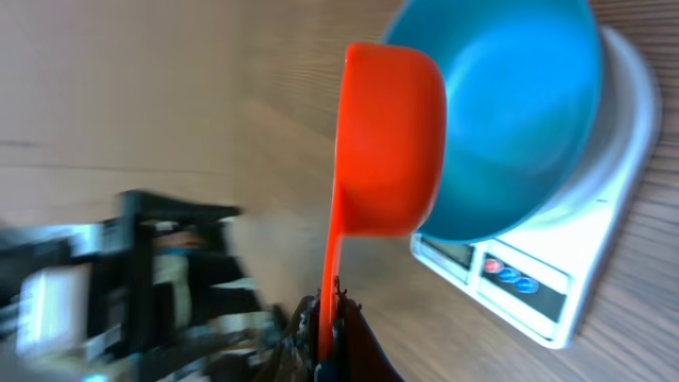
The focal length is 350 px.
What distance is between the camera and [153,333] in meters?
0.246

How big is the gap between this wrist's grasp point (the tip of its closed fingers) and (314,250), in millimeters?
474

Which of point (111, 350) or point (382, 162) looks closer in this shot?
point (382, 162)

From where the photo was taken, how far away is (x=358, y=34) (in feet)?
1.516

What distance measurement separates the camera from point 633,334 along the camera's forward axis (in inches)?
8.36

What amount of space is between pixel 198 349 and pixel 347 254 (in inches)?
10.51

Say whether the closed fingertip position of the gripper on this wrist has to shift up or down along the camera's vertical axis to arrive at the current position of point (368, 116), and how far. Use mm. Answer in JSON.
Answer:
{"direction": "up", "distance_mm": 54}

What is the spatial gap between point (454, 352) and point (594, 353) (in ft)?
0.406

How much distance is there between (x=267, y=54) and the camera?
74.4 cm

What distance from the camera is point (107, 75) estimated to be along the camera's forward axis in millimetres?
740

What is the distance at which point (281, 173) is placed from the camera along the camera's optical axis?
26.75 inches

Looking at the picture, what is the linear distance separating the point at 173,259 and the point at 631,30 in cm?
34.8

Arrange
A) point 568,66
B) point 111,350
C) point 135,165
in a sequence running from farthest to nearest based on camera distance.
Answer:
1. point 135,165
2. point 111,350
3. point 568,66

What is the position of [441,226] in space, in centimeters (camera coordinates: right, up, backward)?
(7.0, -2.5, -22.9)

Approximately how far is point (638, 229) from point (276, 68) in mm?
642

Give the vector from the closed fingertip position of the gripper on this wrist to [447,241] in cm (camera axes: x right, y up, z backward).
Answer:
(6.7, 0.4, -11.2)

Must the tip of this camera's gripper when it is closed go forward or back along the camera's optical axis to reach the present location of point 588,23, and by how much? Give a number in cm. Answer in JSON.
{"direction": "forward", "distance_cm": 4.9}

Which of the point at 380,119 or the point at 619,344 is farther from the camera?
the point at 619,344

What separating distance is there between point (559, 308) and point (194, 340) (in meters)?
0.256

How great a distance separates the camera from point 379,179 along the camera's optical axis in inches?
3.59

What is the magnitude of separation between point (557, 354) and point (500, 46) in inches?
8.95

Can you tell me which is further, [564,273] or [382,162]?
[564,273]

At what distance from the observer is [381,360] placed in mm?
61

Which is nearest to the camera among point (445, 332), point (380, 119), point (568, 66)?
point (380, 119)

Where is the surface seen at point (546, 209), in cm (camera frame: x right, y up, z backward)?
(13.6, -1.3, -22.2)

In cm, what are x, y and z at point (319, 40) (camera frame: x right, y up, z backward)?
(-2.7, 23.8, -55.0)

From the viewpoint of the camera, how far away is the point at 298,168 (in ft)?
2.015
